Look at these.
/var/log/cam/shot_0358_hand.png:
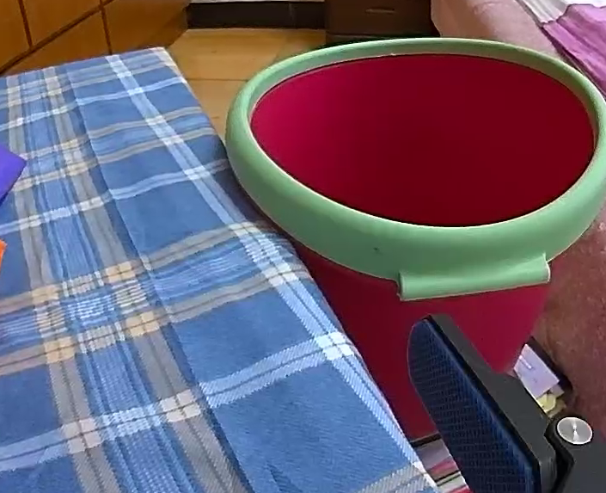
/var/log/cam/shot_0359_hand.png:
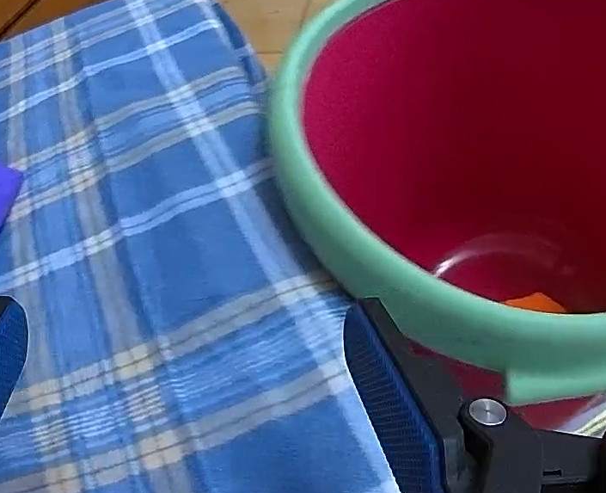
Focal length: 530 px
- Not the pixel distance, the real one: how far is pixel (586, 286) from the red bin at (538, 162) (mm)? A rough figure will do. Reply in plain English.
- The estimated distance from the red bin at (538, 162) to pixel (586, 286) is 105 mm.
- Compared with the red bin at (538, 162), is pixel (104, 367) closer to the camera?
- yes
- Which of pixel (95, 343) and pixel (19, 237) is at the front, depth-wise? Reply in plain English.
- Measured from the camera, the closer of pixel (95, 343) and pixel (19, 237) is pixel (95, 343).
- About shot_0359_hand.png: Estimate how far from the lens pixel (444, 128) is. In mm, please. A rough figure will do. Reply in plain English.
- The range from the camera to pixel (444, 128) is 352 mm.
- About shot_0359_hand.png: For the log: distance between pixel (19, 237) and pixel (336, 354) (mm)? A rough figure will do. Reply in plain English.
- As the crow flies, pixel (19, 237) to pixel (336, 354) is 164 mm.
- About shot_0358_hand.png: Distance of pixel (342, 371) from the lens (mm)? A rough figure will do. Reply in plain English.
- From the lens, pixel (342, 371) is about 206 mm away.
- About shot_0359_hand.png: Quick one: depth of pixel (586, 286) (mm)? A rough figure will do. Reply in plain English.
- Looking through the camera, pixel (586, 286) is about 374 mm away.
